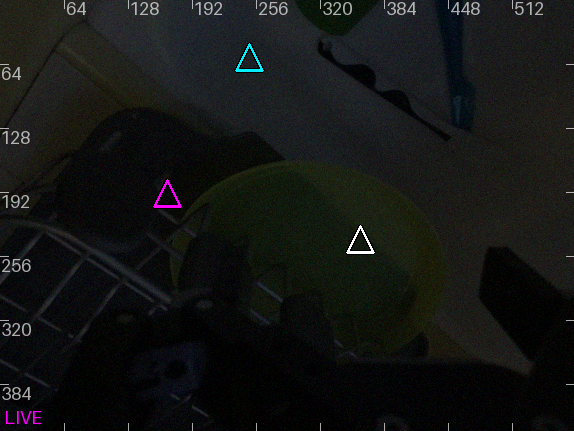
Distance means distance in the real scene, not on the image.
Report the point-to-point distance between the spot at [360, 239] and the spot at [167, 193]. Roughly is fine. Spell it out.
Five inches

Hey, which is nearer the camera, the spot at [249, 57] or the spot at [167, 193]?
The spot at [167, 193]

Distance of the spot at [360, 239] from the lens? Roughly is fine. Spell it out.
Twelve inches

